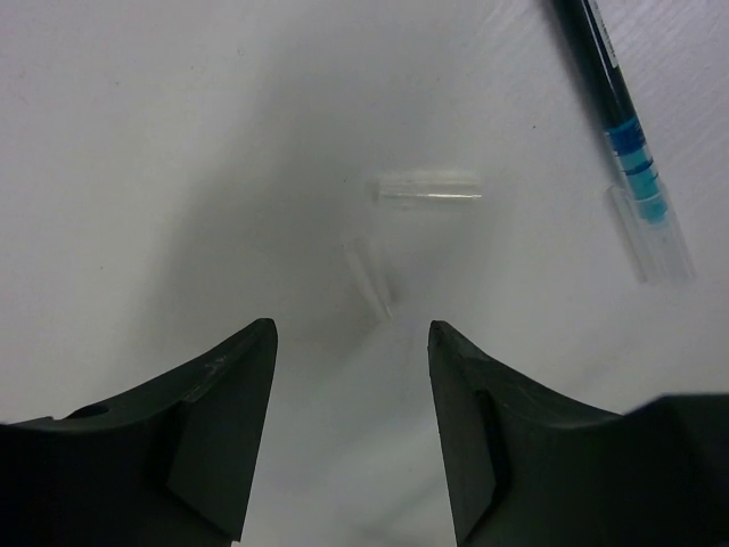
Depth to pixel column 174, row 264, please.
I'd estimate 6.5 inches.
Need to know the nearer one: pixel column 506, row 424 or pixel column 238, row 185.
Pixel column 506, row 424 is closer to the camera.
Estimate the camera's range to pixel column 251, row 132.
About 5.5 inches from the camera.
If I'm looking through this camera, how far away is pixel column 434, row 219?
Around 6.0 inches.
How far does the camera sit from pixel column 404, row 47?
4.9 inches from the camera.
